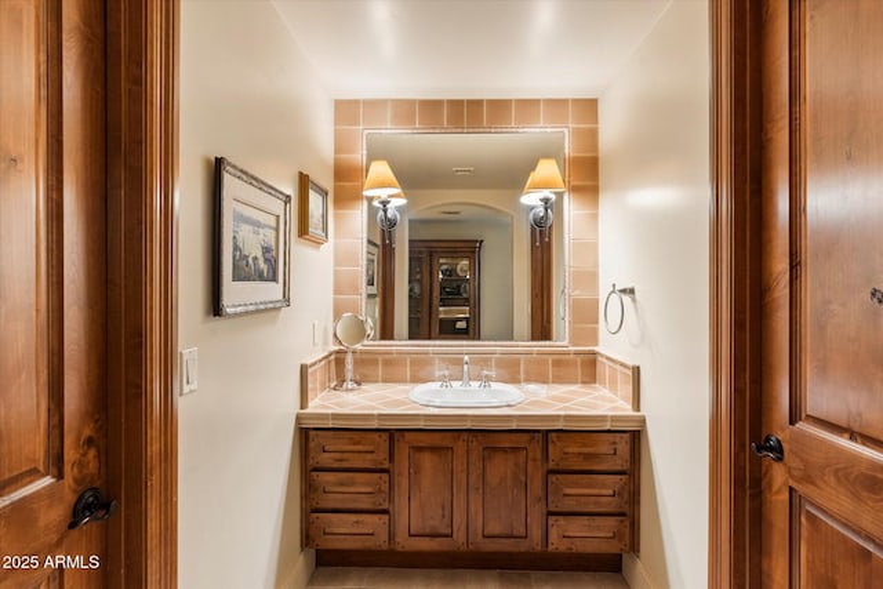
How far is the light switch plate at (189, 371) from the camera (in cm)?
123.1
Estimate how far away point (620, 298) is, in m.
2.363
